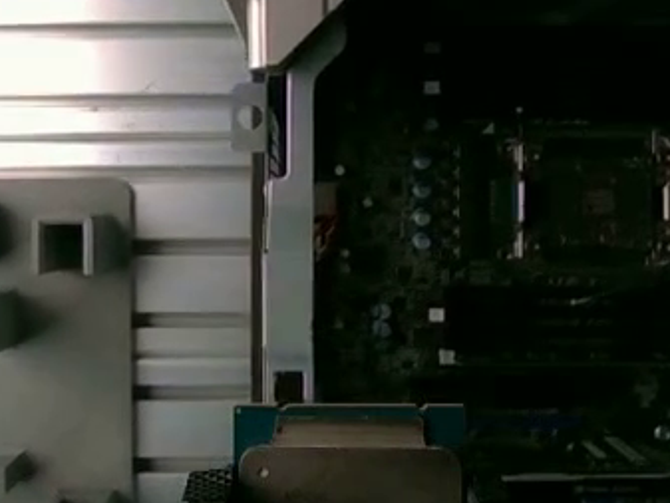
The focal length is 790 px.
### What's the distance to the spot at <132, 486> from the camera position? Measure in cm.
43.4 cm

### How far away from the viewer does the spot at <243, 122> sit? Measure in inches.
11.0 in

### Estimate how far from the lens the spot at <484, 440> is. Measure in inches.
15.7 in

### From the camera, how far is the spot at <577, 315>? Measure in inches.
16.5 in

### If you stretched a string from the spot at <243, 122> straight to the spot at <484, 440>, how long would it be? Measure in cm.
21.2 cm

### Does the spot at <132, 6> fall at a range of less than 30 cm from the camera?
Nope

